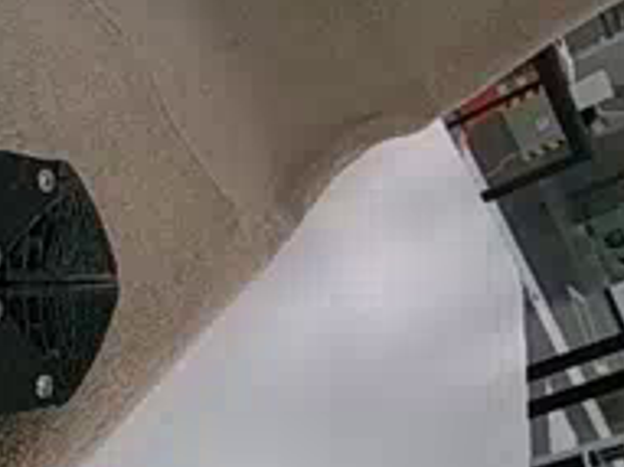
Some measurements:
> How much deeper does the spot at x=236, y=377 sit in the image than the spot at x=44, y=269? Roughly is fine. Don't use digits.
twelve centimetres
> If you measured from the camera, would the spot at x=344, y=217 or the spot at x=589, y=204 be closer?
the spot at x=344, y=217
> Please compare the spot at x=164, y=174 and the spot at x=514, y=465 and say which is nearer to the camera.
the spot at x=164, y=174
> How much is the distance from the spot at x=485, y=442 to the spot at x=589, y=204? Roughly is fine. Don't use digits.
nine hundred thirty-two centimetres
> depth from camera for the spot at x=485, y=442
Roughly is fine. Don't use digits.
fifty-four centimetres
